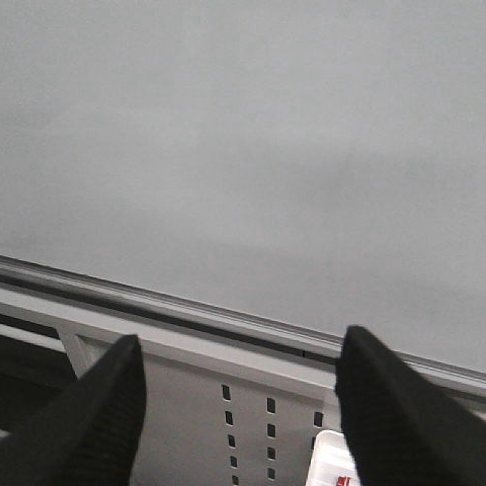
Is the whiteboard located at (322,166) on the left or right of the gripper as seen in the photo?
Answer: Right
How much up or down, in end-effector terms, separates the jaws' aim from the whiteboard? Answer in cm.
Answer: 1.5 cm up
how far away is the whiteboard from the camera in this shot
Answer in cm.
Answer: 24.5 cm
